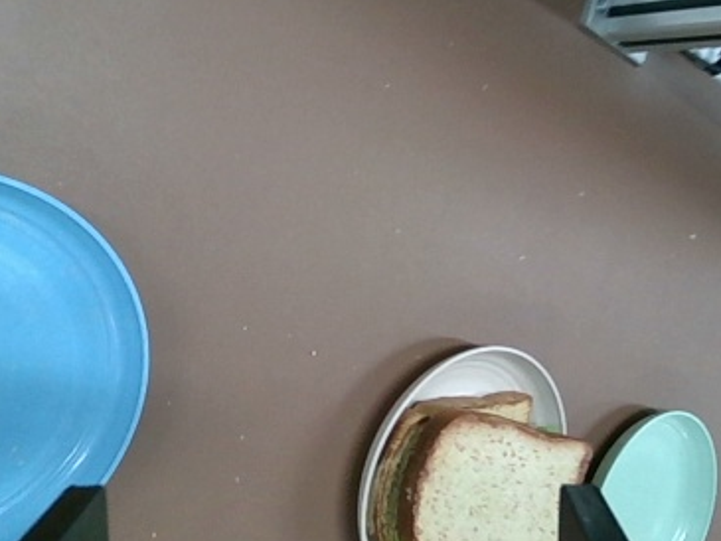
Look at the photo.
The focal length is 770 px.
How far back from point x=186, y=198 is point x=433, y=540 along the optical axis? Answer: The camera's distance to point x=433, y=540 is greater than its distance to point x=186, y=198 by 6.9 centimetres.
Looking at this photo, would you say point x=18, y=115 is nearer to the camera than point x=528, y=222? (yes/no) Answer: yes
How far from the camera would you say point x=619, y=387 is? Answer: From the lens, point x=619, y=387 is about 68.8 centimetres away.
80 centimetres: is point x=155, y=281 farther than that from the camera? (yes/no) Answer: no
